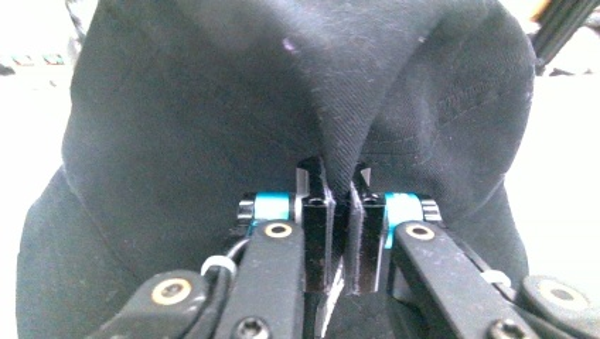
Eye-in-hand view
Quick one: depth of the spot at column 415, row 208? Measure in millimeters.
Maybe 87 mm.
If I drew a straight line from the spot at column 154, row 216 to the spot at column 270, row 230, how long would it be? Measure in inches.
That's roughly 3.5 in.
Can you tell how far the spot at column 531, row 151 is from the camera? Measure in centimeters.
Somewhere near 33.0 cm.
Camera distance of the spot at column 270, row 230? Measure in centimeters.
It's roughly 7.4 cm from the lens.
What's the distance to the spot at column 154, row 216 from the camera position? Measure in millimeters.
That's 139 mm.
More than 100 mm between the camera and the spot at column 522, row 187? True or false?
True.
